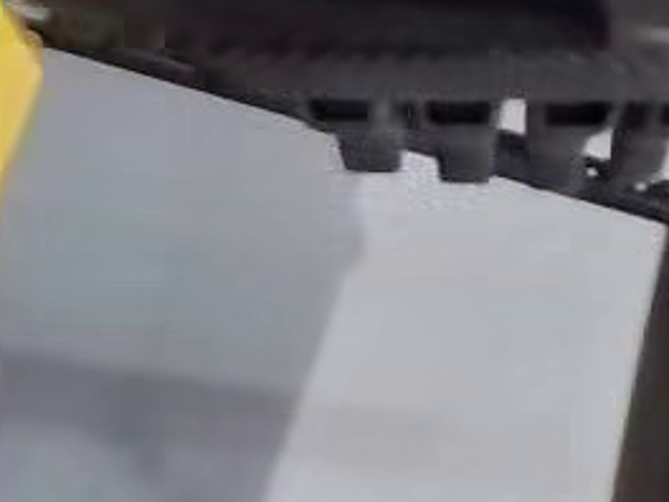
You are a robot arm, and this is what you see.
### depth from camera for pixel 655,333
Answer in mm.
59 mm

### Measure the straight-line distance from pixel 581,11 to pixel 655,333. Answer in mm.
27 mm

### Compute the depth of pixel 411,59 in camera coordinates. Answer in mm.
66 mm

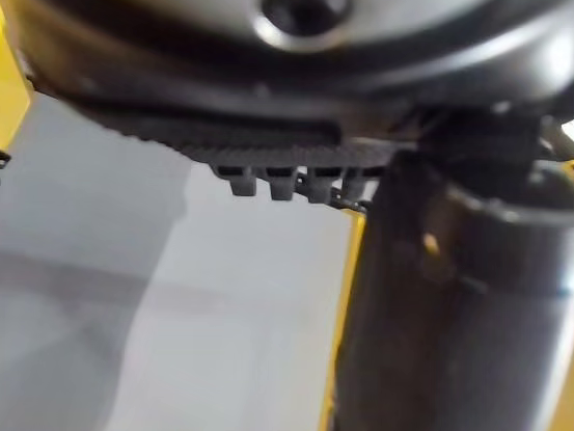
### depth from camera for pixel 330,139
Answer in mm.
56 mm

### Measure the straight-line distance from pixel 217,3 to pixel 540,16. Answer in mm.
42 mm

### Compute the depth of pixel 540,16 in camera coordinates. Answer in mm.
38 mm

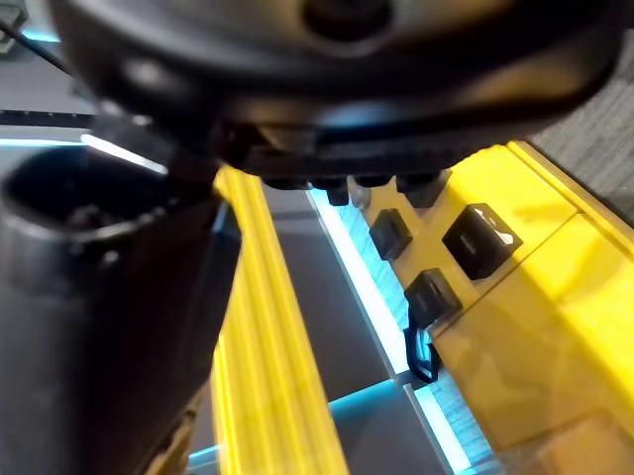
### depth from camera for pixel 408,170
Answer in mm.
68 mm

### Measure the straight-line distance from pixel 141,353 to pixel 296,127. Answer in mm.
45 mm

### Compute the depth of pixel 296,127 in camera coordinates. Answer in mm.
51 mm

